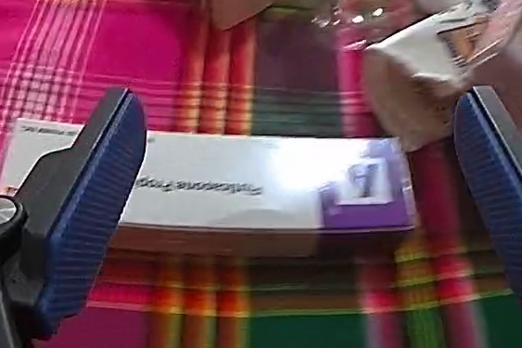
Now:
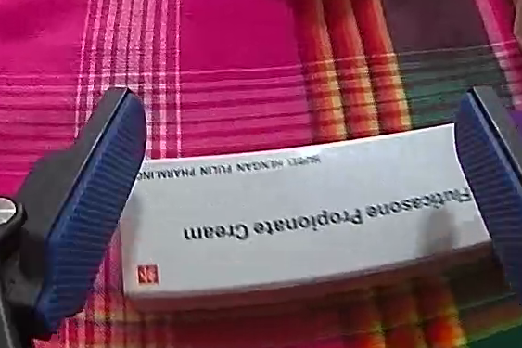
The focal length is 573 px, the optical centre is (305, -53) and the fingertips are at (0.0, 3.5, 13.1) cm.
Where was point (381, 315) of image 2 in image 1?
[184, 276]
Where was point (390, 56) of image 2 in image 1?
[249, 87]
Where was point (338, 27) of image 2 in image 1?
[214, 60]
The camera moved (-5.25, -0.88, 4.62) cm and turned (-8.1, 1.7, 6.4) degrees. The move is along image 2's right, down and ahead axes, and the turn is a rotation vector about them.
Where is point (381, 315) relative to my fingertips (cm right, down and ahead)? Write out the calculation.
Same point in image 1: (184, 276)
Lens distortion: too large to triangulate
Depth by eye ≈ 12.4 cm
Right of the camera ≈ 2.0 cm
Down from the camera ≈ 9.5 cm
From the fingertips = (right, down, depth) - fingertips = (2.0, 9.5, 12.4) - (0.0, 3.5, 13.1) = (2.0, 6.0, -0.7) cm
Between the fingers? no
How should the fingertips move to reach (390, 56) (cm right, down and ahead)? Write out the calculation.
Same point in image 1: (249, 87)
Lens distortion: small
Without the rotation = (249, 87) rotated by (8.1, -1.7, -6.4) degrees = (245, 10)
Shift in x = 245 - 390 = -145 px
Pixels from centre = 245 - 305 = -60 px
Depth = (focal length × move right - pixels from centre × move ahead) / shift = (573 × (-5.25) - (-60) × 4.62) / (-145) = (-3008.25 - (-277.2)) / (-145) = -2731.05 / (-145) = 18.8 cm
Right of the camera = (x - centre x) × depth / focal length = (390 - 305) × 18.8 / 573 = 2.8 cm
Down from the camera = (y - centre y) × depth / focal length = (56 - (-53)) × 18.8 / 573 = 3.6 cm
From the fingertips = (right, down, depth) - fingertips = (2.8, 3.6, 18.8) - (0.0, 3.5, 13.1) = (2.8, 0.1, 5.7) cm
Between the fingers? no
